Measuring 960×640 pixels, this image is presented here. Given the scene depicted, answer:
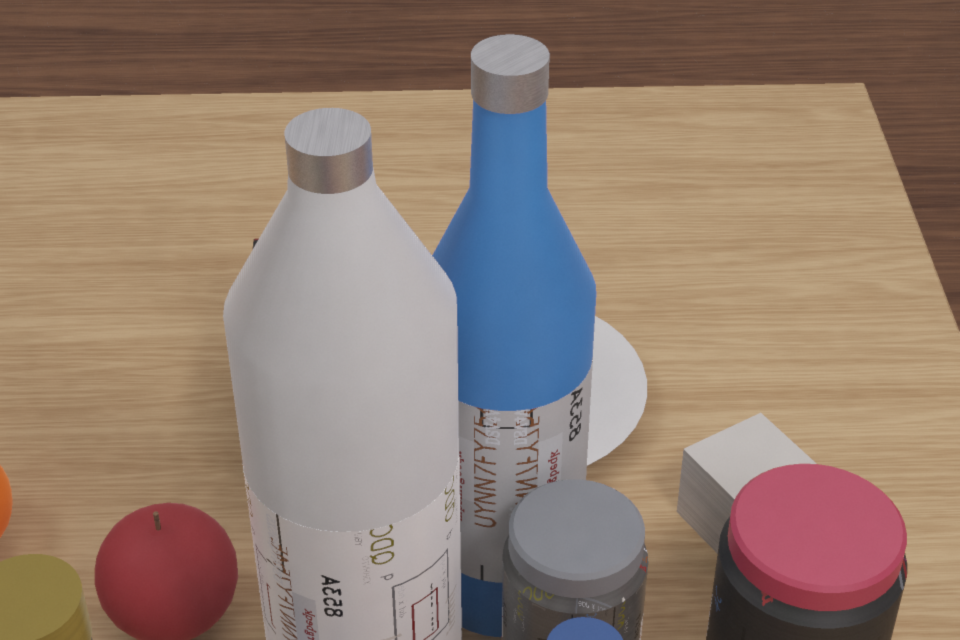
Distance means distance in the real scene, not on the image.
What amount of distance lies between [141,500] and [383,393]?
0.311 m

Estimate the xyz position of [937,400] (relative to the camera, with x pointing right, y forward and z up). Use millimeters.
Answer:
(256, 921, -45)

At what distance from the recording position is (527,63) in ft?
2.047

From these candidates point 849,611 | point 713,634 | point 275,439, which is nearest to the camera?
point 275,439

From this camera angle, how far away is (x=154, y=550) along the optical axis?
2.483ft

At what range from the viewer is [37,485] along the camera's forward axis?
0.872 m

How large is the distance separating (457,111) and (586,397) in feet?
1.518

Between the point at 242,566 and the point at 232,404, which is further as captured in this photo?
the point at 232,404

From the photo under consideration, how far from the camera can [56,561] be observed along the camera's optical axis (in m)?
0.434

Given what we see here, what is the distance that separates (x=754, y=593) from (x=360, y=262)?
222mm

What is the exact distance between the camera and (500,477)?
72.3 cm

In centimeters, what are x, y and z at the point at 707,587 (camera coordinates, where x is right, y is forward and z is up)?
(11.3, 81.8, -13.3)

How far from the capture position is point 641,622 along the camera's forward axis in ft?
2.371

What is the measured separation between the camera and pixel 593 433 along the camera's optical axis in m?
0.886

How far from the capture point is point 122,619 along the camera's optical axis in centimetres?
76.2

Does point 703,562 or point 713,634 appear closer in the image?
point 713,634

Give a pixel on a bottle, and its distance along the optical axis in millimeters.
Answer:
[347,403], 595 millimeters

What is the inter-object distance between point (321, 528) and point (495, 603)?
0.541 ft
